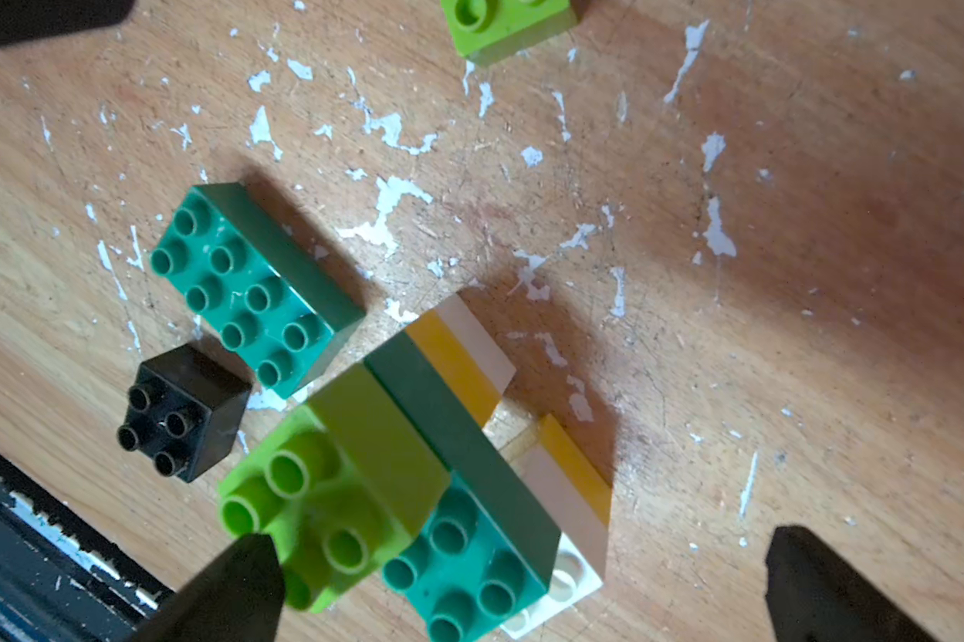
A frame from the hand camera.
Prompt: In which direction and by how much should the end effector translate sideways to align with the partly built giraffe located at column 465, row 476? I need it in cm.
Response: Estimate: 1.4 centimeters left.

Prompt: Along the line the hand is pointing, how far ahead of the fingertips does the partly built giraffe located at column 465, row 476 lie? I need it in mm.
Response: 21 millimeters or so.

